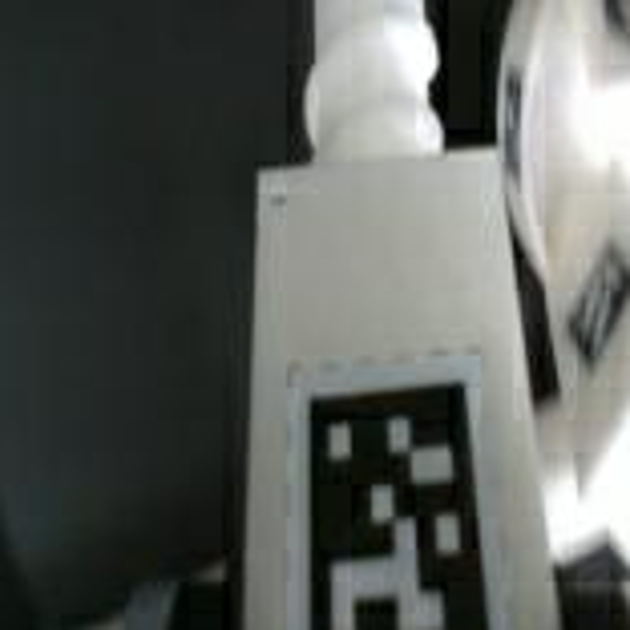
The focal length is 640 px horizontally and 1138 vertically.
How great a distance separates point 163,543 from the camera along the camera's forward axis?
27.0 cm

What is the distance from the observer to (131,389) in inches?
10.12

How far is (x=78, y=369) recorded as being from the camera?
10.05 inches

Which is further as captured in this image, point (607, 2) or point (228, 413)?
point (228, 413)

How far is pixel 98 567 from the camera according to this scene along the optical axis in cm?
27.2

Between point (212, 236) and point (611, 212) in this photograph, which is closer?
point (611, 212)

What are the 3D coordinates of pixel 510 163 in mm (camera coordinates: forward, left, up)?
(218, -68, 30)

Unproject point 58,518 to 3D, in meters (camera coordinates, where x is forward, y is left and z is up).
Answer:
(0.268, 0.103, -0.046)

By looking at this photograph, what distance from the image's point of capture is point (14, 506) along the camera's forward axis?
267mm

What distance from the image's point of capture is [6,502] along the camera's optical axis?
0.27 metres

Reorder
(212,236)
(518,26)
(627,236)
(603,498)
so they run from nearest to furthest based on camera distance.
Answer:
(603,498), (627,236), (518,26), (212,236)

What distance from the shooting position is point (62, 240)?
24.5cm

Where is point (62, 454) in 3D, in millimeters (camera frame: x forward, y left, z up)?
(262, 100, -31)

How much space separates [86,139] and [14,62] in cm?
2.8

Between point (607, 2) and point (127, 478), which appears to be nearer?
point (607, 2)

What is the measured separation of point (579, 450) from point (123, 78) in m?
0.17

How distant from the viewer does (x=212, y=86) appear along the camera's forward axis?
0.23 metres

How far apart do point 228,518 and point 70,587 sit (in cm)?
6.7

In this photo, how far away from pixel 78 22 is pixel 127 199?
1.51 inches

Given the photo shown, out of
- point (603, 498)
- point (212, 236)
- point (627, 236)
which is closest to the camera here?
point (603, 498)

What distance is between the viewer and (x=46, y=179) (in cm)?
24.1

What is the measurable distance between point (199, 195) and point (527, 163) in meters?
0.12

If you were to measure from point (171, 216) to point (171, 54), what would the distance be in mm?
34
